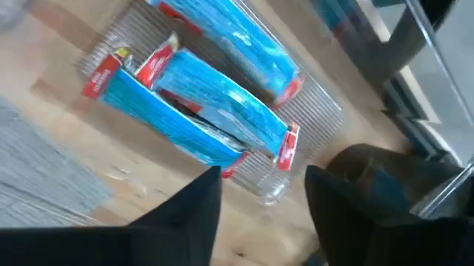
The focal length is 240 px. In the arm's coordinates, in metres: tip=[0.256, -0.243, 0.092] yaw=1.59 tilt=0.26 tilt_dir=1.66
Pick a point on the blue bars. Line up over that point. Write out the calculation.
Blue bars: pixel (211, 103)
Where the gripper would land: (227, 124)
Gap right in the image ≈ -0.012 m
Gap up in the image ≈ 0.016 m
Image right, in the arm's axes = (cos(yaw), sin(yaw)) = (cos(1.59), sin(1.59)) = (-0.019, 1.000)
Image up, in the arm's axes = (-sin(yaw), cos(yaw)) = (-1.000, -0.019)
Move = gap right * image right + gap up * image up = -0.012 * (-0.019, 1.000) + 0.016 * (-1.000, -0.019) = (-0.016, -0.012) m
New position = tip + move = (0.256, -0.243) + (-0.016, -0.012) = (0.240, -0.255) m
Length of the move = sqrt((-0.016)^2 + (-0.012)^2) = 0.02000 m
Lined up before the move (within 0.02 m)? 0.02000 >= 0.02, so no
